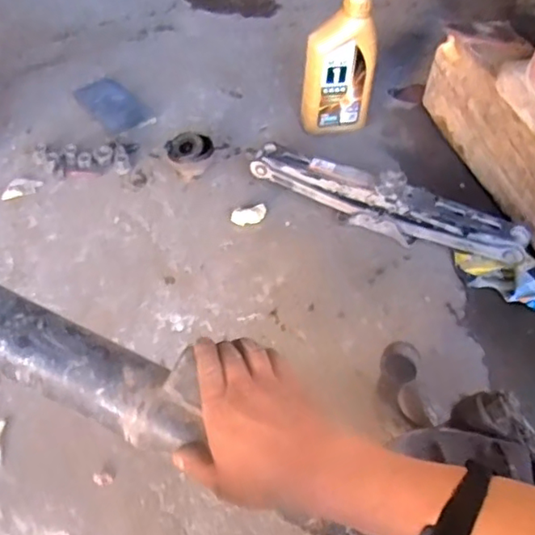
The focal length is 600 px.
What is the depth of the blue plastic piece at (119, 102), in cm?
99.6
